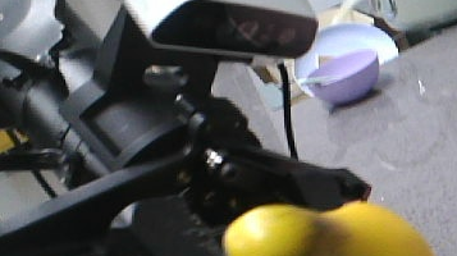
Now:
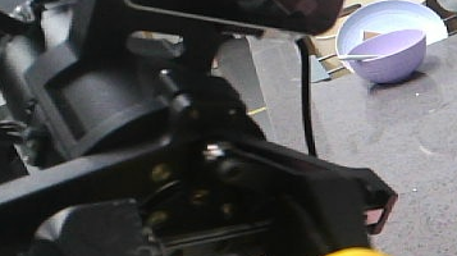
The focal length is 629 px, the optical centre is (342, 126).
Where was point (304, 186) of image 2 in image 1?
[292, 188]
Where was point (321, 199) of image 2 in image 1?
[308, 197]
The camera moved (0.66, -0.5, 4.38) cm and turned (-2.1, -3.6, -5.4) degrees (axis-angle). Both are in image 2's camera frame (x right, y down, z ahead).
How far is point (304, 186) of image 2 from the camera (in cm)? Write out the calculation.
Match in image 1: (292, 188)
Lens distortion: small
With the camera's turn undone = (292, 188) rotated by (2.1, 3.6, 5.4) degrees = (327, 162)
Shift in y = 162 - 186 = -24 px
Pixels from centre = 162 - 126 = 36 px
Depth = (focal length * move down - pixels from centre * move ahead) / shift = (629 * (-0.5) - 36 * 4.38) / (-24) = (-314.5 - 157.68) / (-24) = -472.18 / (-24) = 19.7 cm
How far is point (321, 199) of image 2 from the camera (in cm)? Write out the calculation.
Match in image 1: (308, 197)
Lens distortion: small
With the camera's turn undone = (308, 197) rotated by (2.1, 3.6, 5.4) degrees = (342, 172)
Shift in y = 172 - 199 = -27 px
Pixels from centre = 172 - 126 = 46 px
Depth = (focal length * move down - pixels from centre * move ahead) / shift = (629 * (-0.5) - 46 * 4.38) / (-27) = (-314.5 - 201.48) / (-27) = -515.98 / (-27) = 19.1 cm
